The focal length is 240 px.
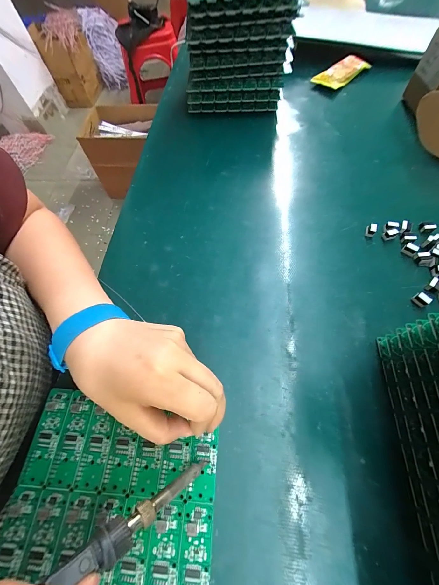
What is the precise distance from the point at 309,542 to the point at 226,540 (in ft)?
0.194

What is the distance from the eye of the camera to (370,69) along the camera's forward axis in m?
0.451

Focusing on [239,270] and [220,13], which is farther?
[220,13]

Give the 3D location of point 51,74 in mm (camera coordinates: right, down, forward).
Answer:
(-1000, -1294, 1443)

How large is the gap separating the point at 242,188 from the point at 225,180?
27 mm

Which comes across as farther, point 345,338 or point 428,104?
point 428,104

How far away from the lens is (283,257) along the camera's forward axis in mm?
282

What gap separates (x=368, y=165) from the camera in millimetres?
343

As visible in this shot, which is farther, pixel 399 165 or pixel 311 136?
pixel 311 136

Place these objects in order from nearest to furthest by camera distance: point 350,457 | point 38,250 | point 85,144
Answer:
1. point 350,457
2. point 38,250
3. point 85,144

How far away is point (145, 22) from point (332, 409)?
1.697 meters

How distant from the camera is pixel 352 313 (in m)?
0.247

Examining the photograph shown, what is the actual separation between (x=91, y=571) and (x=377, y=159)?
0.492 metres

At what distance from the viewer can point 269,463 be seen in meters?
0.195

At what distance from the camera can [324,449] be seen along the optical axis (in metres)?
0.197

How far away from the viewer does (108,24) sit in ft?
5.023

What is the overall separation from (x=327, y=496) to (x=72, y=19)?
212.4cm

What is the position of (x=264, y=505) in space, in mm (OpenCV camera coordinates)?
(34, 161, 183)

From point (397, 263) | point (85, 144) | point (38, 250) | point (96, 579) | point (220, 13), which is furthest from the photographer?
point (85, 144)

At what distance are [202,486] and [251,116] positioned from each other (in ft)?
1.614

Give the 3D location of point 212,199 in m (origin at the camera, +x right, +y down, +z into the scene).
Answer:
(-0.009, -0.126, 0.327)

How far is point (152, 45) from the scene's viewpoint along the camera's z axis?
3.835 ft

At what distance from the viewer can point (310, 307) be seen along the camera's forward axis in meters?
0.253
